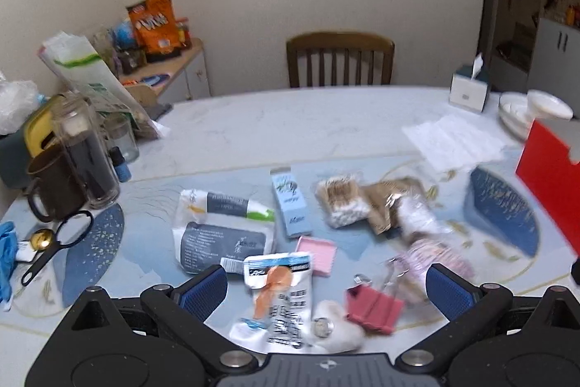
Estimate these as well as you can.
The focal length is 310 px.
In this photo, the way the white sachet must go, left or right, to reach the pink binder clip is right.
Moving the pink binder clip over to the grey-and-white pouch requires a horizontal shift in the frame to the left.
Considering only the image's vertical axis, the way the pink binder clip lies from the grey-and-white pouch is down.
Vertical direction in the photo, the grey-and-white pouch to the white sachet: down.
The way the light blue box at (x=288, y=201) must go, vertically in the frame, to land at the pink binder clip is down.
